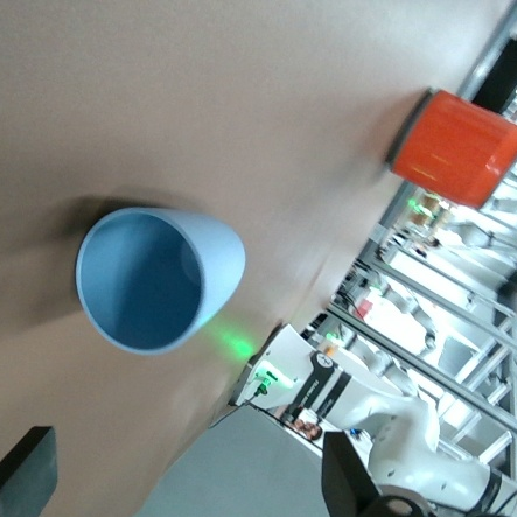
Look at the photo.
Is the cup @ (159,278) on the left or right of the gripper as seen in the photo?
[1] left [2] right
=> [1] left
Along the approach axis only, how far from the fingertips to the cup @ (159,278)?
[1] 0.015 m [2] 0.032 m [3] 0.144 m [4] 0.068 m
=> [3] 0.144 m
